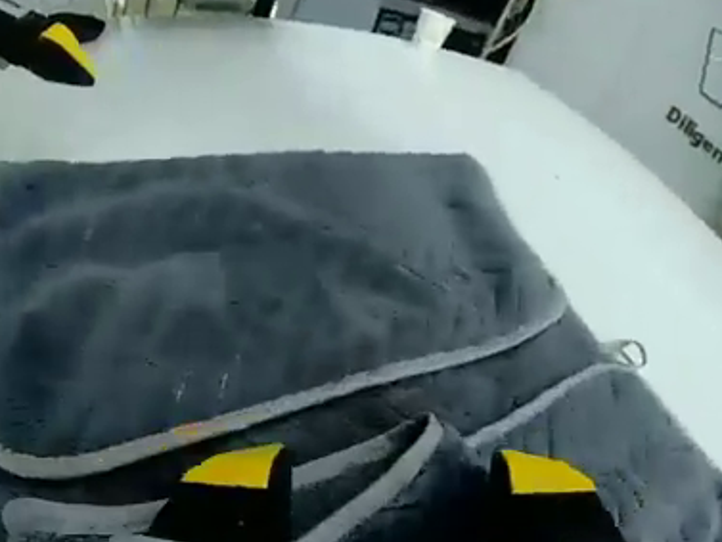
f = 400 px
The camera is separated from the surface at 230,391 by 5.2 in.
A straight line from the surface at 332,73 to the surface at 564,353 would be 15.0 in long.
Measured point to point, the surface at 330,131 and the surface at 230,391 are 9.6 in apart.
Measured point to point, the surface at 98,102 and the surface at 428,518 are 13.7 in apart.
The z-distance from the camera to the surface at 330,131 is 12.5 in.
